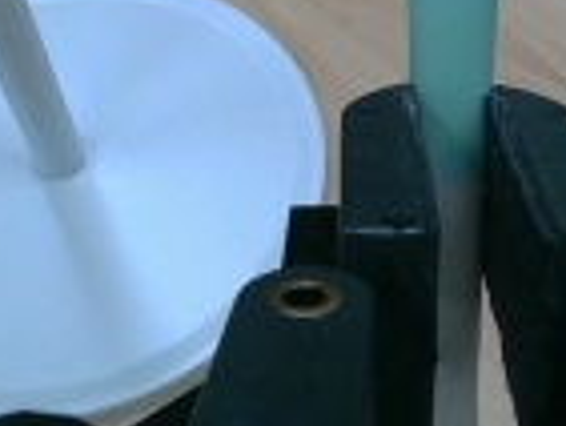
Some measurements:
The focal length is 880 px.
**Question:** Is it the case that point 194,122 lies farther from the camera than point 367,351? (yes/no)
**Answer:** yes

**Question:** Is it the case that point 411,331 lies farther from the camera than point 26,339? (yes/no)
**Answer:** no

**Question:** Is it the case that point 491,415 lies farther from the camera than point 399,271? (yes/no)
**Answer:** yes

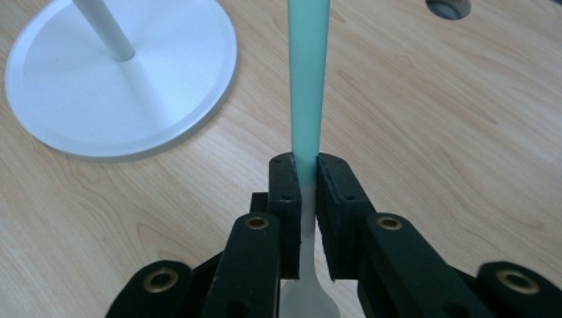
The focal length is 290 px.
**Question:** Is it the case that point 243,105 lies farther from the camera than the spatula at 308,80? (yes/no)
**Answer:** yes

**Question:** Is it the case that point 349,52 lies farther from the camera than point 491,184? (yes/no)
**Answer:** yes

**Question:** Is it the case that point 495,294 lies farther from the camera than point 200,217? (yes/no)
**Answer:** no

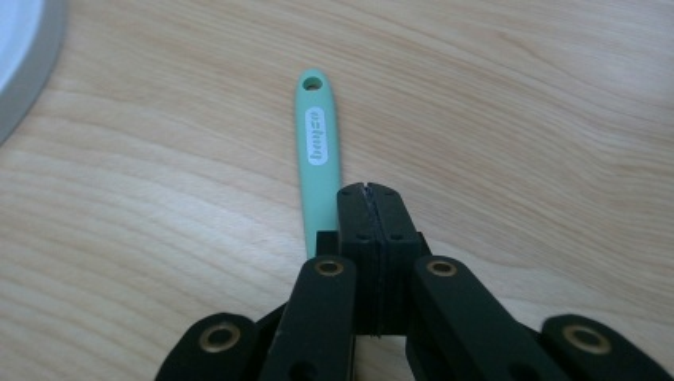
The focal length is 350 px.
**Question:** Is it the case that the mint-green handle at 318,150 lies farther from the camera than point 649,26? (yes/no)
**Answer:** no

**Question:** Is it the case that point 175,337 lies farther from the camera than point 630,111? (yes/no)
**Answer:** no

**Question:** Is it the case that point 449,229 lies farther from the camera than point 280,70? (yes/no)
**Answer:** no

